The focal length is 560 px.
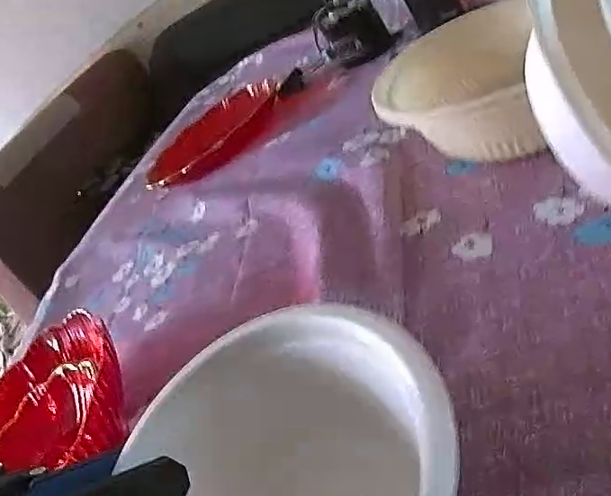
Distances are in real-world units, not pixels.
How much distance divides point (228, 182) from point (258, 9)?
1.372 m

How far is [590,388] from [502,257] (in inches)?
3.10

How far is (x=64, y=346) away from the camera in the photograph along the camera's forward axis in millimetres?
342

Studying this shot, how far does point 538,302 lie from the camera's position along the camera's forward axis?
0.189 meters

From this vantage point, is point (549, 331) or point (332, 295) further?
point (332, 295)

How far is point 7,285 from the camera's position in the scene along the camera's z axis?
1424 mm

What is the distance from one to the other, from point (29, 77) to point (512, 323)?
252.7 cm

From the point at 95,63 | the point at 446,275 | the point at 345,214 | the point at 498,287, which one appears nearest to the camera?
the point at 498,287

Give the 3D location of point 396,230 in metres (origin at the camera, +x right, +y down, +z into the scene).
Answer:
(0.044, -0.009, 0.272)

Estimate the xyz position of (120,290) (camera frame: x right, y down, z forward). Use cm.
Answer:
(-16.0, 3.0, 45.7)

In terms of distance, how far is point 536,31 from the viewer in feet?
0.451

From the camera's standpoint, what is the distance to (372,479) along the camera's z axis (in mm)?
152

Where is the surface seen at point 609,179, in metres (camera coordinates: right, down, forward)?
(0.086, -0.024, 0.143)

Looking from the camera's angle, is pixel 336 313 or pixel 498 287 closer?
pixel 336 313

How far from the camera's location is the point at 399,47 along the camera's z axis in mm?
510

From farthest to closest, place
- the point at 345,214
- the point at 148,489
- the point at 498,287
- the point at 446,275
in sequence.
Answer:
1. the point at 345,214
2. the point at 446,275
3. the point at 498,287
4. the point at 148,489

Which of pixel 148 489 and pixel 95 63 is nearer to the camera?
pixel 148 489

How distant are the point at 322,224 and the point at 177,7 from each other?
6.168 ft

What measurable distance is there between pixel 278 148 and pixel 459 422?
325 mm

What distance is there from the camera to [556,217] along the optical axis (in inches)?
8.56

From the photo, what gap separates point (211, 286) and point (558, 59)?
26.5cm

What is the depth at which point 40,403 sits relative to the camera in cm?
34.6

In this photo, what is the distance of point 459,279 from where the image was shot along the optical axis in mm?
223
